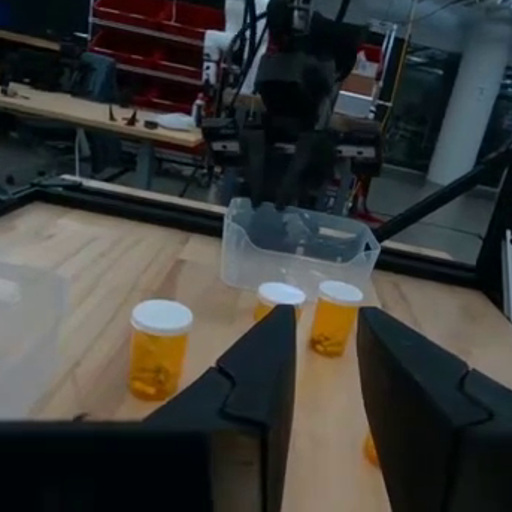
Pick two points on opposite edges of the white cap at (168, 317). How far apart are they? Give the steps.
Actual size ≈ 4.4 cm
Opposite edges: (132, 317), (191, 317)
Size in the image = 191 − 132 = 59 px
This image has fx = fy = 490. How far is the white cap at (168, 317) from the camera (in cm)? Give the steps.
Distance = focal length × actual size ÷ size in the image = 490 × 4.4 ÷ 59 = 36.5 cm
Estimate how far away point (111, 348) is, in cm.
43.2
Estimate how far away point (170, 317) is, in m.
0.368
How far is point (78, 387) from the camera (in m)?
0.377
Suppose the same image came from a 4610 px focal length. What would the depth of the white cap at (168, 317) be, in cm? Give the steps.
Distance = focal length × actual size ÷ size in the image = 4610 × 4.4 ÷ 59 = 343.8 cm
